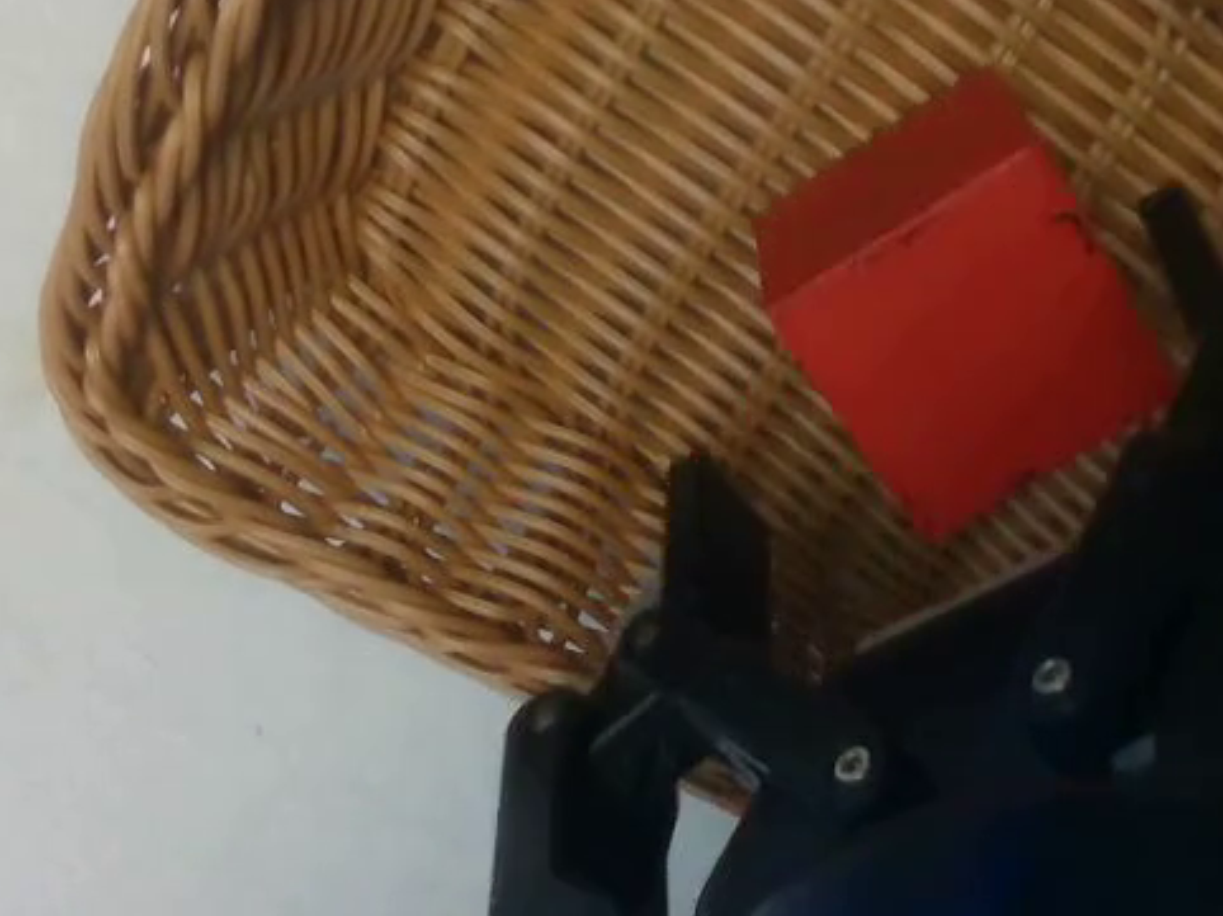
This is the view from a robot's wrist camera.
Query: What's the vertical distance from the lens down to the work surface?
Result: 29.3 cm
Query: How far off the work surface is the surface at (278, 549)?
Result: 5.5 cm
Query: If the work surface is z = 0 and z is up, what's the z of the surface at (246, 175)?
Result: 4.1 cm
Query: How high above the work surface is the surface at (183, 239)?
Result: 5.1 cm
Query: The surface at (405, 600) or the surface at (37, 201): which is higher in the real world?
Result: The surface at (405, 600)
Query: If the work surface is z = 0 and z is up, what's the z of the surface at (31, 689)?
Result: 0.0 cm
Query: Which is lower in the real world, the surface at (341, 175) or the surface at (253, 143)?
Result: The surface at (341, 175)
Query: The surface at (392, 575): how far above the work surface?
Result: 5.4 cm
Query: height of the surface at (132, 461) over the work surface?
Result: 5.3 cm
